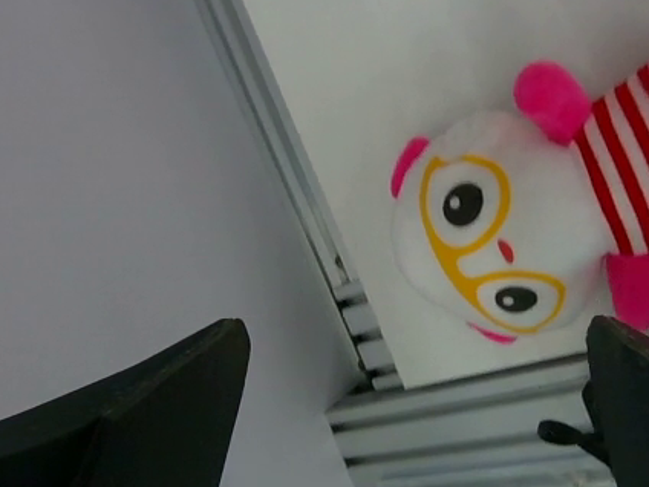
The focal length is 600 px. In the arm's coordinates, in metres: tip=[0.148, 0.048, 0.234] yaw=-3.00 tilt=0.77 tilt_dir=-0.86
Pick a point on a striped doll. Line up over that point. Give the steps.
Striped doll: pixel (548, 198)
Where the gripper would land: (561, 233)
Gap right in the picture ≈ -0.006 m
Gap up in the picture ≈ 0.016 m
Picture right, in the arm's axes = (cos(yaw), sin(yaw)) = (cos(-3.00), sin(-3.00)) = (-0.990, -0.141)
Picture up, in the arm's axes = (-sin(yaw), cos(yaw)) = (0.141, -0.990)
Move = gap right × picture right + gap up × picture up = -0.006 × (-0.990, -0.141) + 0.016 × (0.141, -0.990) = (0.008, -0.015) m
Target = tip + move = (0.148, 0.048) + (0.008, -0.015) = (0.156, 0.033) m
Distance to move = √(0.008² + (-0.015)²) = 0.017 m
Already lined up (within 0.02 m)? 0.017 < 0.02, so yes
